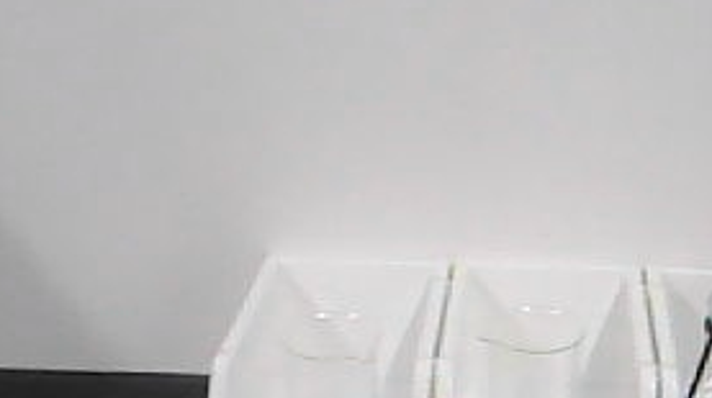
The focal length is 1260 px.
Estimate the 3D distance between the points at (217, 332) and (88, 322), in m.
0.115
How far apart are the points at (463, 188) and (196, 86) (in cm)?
23.0
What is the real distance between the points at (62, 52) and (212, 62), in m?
0.124
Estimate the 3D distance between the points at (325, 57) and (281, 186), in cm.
11.5
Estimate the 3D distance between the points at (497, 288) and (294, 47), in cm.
25.4
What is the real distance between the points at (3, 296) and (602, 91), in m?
0.551
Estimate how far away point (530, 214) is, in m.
1.047
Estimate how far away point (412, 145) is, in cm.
102.7
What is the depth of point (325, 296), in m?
1.073
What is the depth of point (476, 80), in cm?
99.8
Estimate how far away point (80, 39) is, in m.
1.014
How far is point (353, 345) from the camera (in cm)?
108.1
